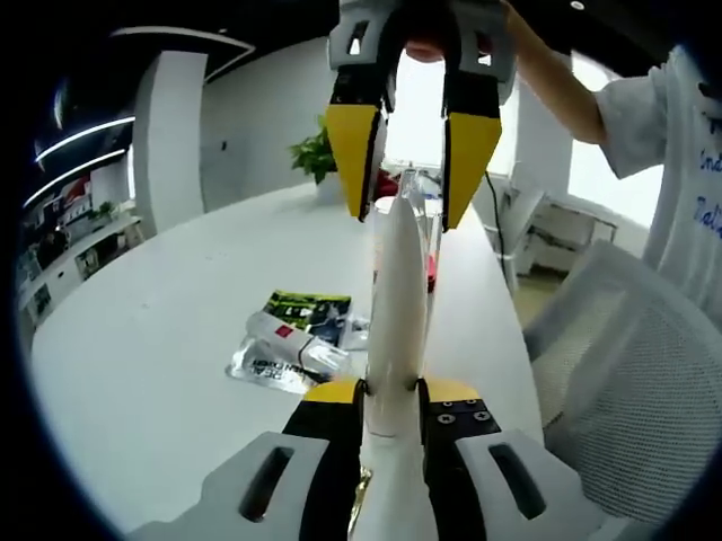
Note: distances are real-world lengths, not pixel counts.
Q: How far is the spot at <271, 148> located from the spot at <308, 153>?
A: The distance is about 182.2 cm.
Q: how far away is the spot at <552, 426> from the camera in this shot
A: It's 18.2 cm away.
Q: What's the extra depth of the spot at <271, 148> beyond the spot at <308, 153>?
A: Approximately 128.2 cm.
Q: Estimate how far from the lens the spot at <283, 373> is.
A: It's about 21.0 cm away.
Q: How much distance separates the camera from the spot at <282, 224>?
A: It's roughly 64.8 cm from the lens.
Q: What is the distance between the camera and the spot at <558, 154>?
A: Somewhere near 164.7 cm.
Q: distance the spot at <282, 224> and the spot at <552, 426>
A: About 75.0 cm apart.
